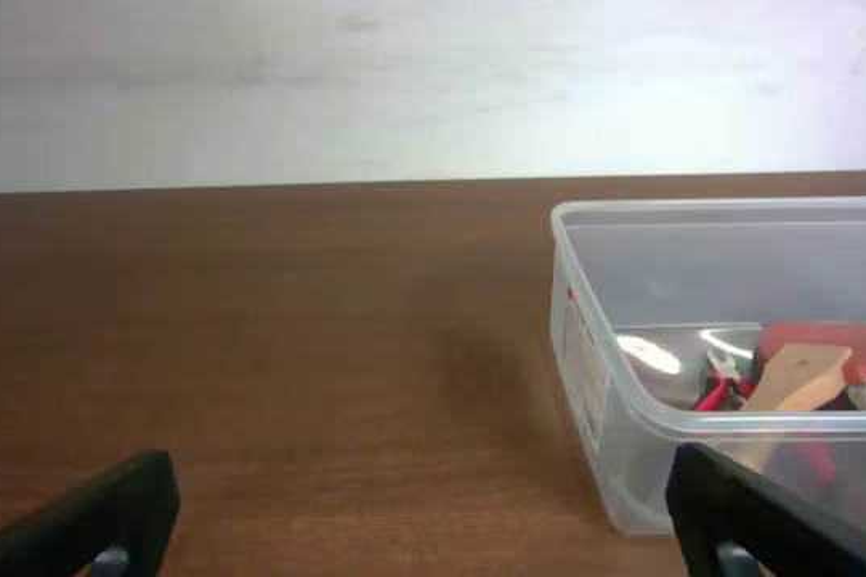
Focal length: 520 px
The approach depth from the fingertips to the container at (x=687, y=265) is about 25.9 cm.
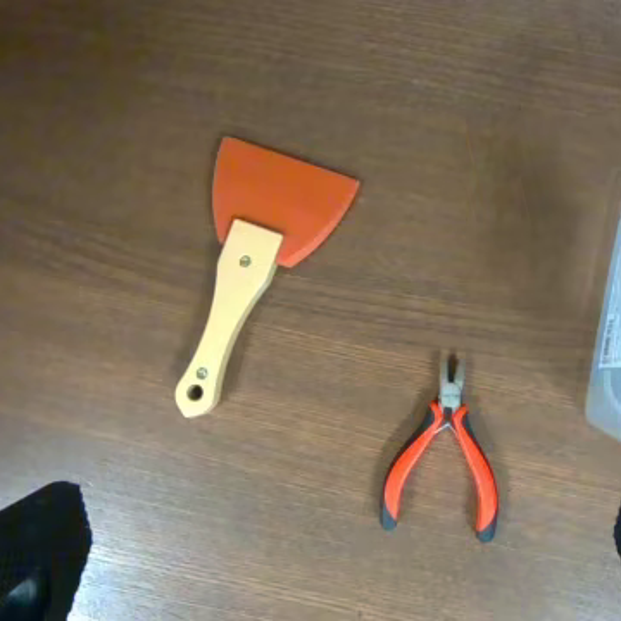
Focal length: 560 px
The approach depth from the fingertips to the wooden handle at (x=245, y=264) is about 26.8 cm.
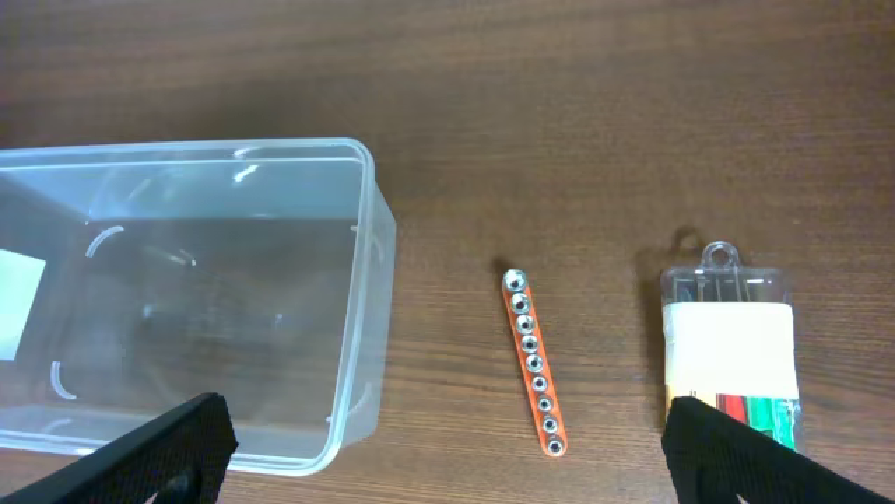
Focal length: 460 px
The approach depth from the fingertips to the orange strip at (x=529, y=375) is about 16.6 cm.
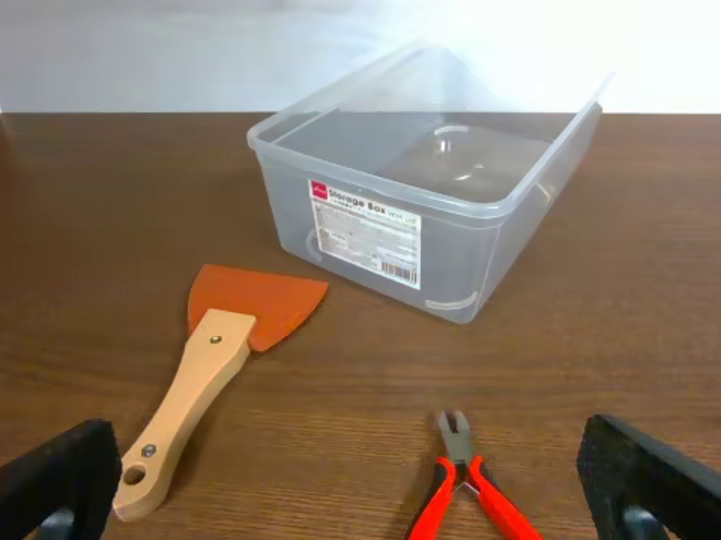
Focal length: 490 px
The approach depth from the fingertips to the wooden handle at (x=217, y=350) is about 17.1 cm.
